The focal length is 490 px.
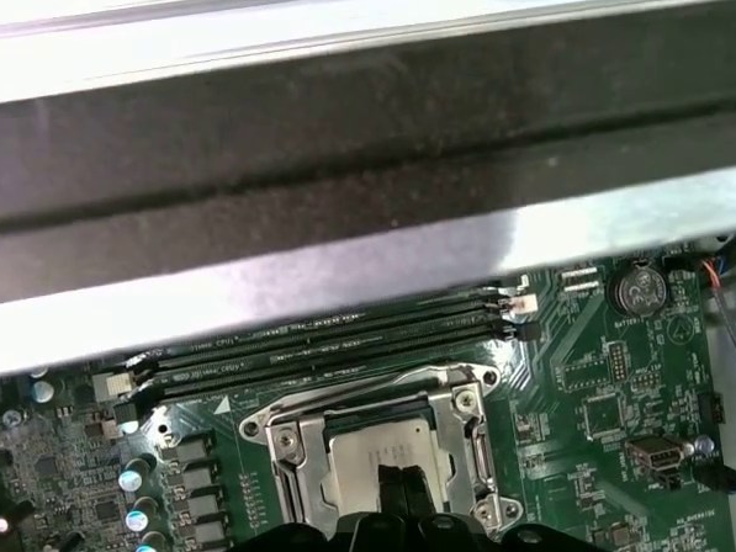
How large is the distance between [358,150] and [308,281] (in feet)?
0.034

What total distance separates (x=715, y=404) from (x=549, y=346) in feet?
0.249

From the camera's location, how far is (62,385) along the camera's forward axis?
176 millimetres

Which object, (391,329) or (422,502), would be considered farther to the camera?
(391,329)

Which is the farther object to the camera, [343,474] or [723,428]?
[723,428]

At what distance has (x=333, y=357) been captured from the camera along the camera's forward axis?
18.5 centimetres

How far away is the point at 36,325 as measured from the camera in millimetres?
35

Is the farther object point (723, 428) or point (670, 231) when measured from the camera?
point (723, 428)

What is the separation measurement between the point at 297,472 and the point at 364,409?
0.111ft

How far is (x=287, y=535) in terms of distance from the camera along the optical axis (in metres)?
0.099

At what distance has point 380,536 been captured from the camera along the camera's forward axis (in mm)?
100

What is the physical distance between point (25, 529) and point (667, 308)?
26.4 centimetres

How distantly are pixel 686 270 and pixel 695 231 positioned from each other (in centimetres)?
18.8

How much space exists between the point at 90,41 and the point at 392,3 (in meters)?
0.124

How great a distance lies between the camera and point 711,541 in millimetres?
206

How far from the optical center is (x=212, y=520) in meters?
0.178

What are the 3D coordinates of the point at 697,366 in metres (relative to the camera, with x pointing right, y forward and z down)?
(0.139, 0.203, 0.038)

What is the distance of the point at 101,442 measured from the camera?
0.178 m

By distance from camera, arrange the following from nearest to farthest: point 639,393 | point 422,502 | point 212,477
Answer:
1. point 422,502
2. point 212,477
3. point 639,393

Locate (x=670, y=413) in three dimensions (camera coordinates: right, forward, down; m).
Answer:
(0.127, 0.202, 0.058)

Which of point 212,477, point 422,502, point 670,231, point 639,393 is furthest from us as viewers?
point 639,393

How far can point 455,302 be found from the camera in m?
0.188

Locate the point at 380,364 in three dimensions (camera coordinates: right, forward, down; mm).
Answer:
(5, 187, 34)
